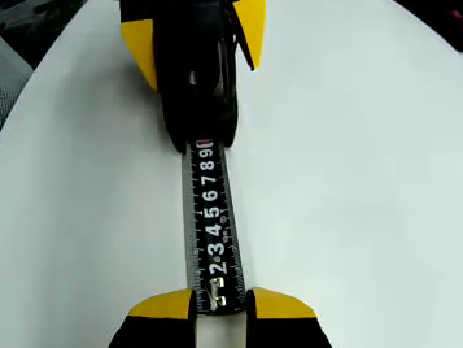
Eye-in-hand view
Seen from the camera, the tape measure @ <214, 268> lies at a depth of 0.125 meters.
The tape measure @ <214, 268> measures 0.025 meters across.
